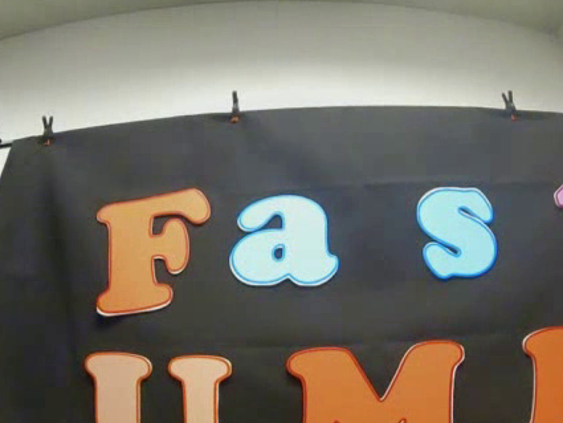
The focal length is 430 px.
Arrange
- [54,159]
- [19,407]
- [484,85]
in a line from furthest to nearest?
[484,85] → [54,159] → [19,407]

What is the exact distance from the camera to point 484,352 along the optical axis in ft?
2.323

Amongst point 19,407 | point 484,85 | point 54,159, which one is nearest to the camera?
point 19,407

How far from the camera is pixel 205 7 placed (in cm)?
216.1

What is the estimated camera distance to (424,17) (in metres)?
2.181

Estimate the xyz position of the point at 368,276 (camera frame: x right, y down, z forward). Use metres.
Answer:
(0.165, 0.134, 0.770)

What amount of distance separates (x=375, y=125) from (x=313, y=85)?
1.086 meters

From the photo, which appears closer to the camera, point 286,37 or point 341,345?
point 341,345

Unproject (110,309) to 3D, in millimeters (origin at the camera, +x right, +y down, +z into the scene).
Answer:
(-332, 214, 756)

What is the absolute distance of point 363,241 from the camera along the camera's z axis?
801 mm

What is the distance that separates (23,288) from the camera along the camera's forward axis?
0.756 m

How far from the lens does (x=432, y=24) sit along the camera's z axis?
85.07 inches

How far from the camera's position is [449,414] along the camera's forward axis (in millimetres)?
665

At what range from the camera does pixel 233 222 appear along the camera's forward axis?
836mm

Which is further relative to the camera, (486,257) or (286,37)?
(286,37)

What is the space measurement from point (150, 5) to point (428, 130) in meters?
2.027

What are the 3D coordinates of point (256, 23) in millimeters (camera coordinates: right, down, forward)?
(-109, -1171, 2108)

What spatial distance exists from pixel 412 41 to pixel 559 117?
4.458 ft

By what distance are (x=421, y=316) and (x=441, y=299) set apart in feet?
0.183

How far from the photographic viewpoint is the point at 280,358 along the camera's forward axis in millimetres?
710

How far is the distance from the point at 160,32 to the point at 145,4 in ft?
1.029

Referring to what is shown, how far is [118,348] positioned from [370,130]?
75.1cm

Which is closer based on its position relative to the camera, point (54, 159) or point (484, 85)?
point (54, 159)
